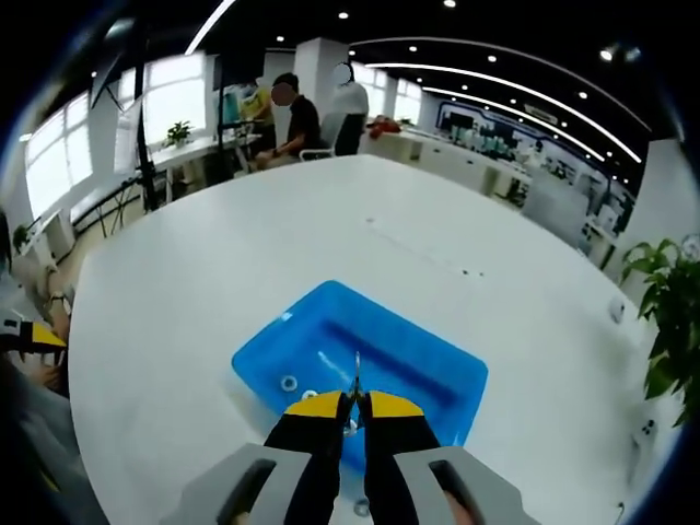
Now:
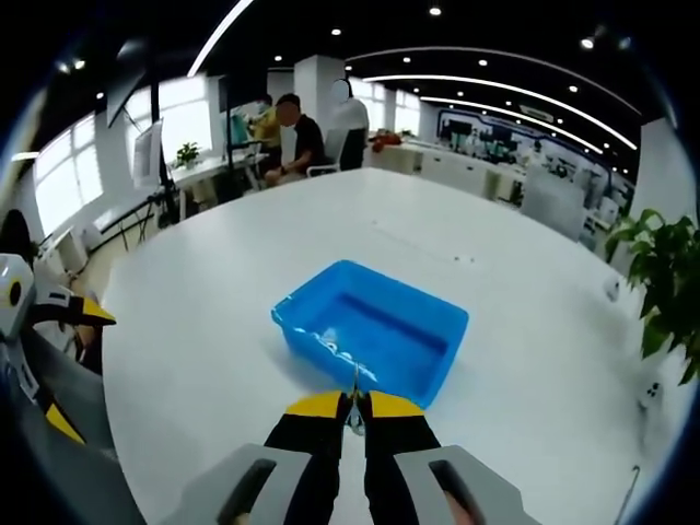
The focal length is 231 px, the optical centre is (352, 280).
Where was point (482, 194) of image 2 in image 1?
[480, 189]
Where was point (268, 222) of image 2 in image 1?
[249, 214]
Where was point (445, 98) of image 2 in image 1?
[448, 91]
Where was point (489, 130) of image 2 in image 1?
[490, 126]
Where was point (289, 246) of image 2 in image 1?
[269, 247]
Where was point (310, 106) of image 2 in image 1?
[308, 88]
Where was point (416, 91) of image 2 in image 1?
[419, 81]
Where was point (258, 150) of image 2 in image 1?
[250, 130]
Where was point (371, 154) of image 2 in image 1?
[368, 140]
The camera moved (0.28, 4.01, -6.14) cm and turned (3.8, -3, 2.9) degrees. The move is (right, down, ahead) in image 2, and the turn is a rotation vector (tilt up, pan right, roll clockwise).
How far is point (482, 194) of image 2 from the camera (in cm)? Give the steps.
Same point in image 1: (480, 189)
Lens distortion: too large to triangulate
Estimated depth: about 207.8 cm
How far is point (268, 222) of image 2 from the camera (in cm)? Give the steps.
Same point in image 1: (249, 214)
Lens distortion: too large to triangulate
Estimated depth: about 50.3 cm
